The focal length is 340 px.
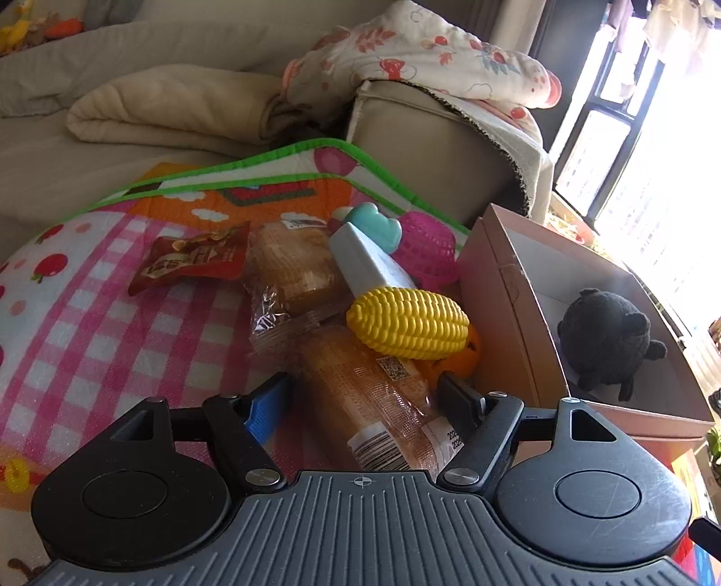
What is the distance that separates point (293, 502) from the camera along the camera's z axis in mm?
53

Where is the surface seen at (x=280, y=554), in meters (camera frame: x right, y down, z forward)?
(-0.012, 0.040, 0.040)

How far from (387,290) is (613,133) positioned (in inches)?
117.75

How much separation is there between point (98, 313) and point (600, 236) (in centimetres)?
279.1

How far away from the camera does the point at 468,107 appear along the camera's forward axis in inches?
13.38

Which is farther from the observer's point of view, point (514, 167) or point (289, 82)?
point (289, 82)

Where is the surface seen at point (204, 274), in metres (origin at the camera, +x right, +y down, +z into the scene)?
(-0.082, -0.012, 0.164)

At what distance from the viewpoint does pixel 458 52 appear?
337 mm

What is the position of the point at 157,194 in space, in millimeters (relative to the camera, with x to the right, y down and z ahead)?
(-179, -90, 247)

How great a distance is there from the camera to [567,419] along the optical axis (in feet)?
0.249

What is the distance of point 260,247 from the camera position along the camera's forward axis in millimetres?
183

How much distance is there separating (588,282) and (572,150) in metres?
3.041

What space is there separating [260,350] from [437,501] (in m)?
0.118

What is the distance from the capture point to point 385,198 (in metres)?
0.344

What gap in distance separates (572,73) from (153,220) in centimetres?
107.9

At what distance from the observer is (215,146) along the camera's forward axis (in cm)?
47.8

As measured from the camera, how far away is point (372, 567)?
0.038m

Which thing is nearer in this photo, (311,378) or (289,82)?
(311,378)

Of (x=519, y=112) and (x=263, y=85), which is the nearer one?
(x=519, y=112)

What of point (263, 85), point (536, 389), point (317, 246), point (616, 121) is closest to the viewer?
point (536, 389)

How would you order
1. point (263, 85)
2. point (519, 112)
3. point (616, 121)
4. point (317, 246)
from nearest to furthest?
point (317, 246) → point (519, 112) → point (263, 85) → point (616, 121)

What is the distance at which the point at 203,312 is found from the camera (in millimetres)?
181

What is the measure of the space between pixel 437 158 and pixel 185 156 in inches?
15.96
